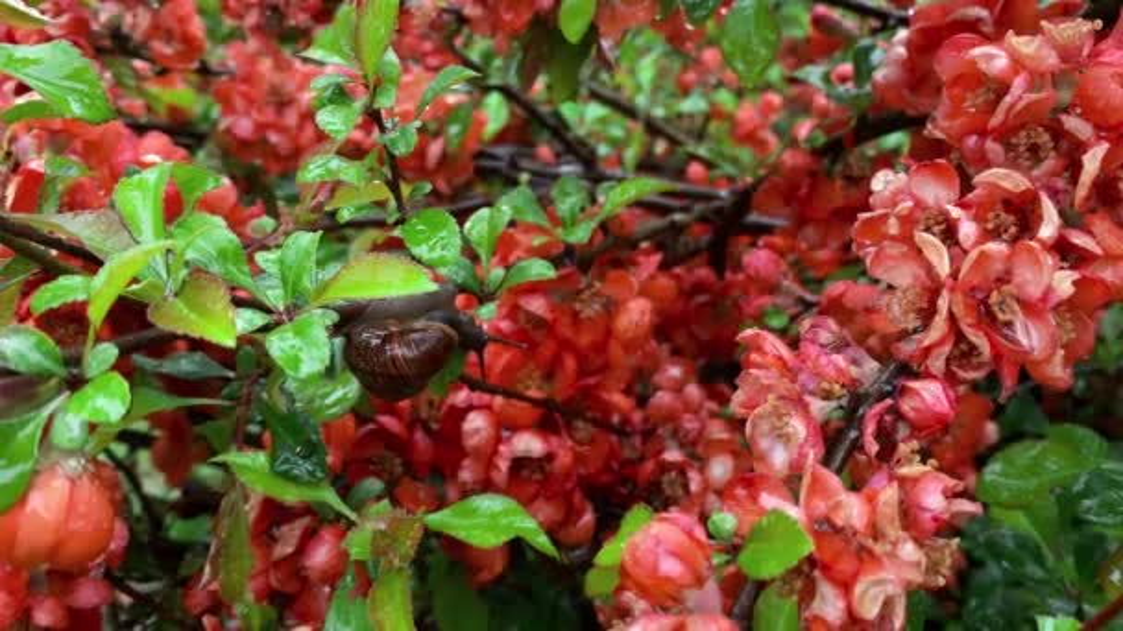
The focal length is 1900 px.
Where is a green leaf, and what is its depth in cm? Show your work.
Location: (277, 484)
Opposite edges: (217, 456), (357, 517)
Size in the image = √((357 - 217)² + (517 - 456)²) = 153 px
Real size ≈ 3.8 cm
Depth = focal length · real size / size in the image = 1900 · 3.8 / 153 = 47.2 cm
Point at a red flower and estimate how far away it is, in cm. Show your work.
Location: (1011, 303)
Opposite edges: (1005, 244), (1014, 384)
Size in the image = √((1014 - 1005)² + (384 - 244)²) = 140 px
Real size ≈ 3.4 cm
Depth = focal length · real size / size in the image = 1900 · 3.4 / 140 = 46.1 cm
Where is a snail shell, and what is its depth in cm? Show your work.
Location: (398, 355)
Opposite edges: (348, 362), (458, 342)
Size in the image = √((458 - 348)² + (362 - 342)²) = 112 px
Real size ≈ 2.9 cm
Depth = focal length · real size / size in the image = 1900 · 2.9 / 112 = 49.2 cm
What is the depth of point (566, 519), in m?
0.582
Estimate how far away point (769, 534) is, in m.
0.414
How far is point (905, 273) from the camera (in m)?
0.475
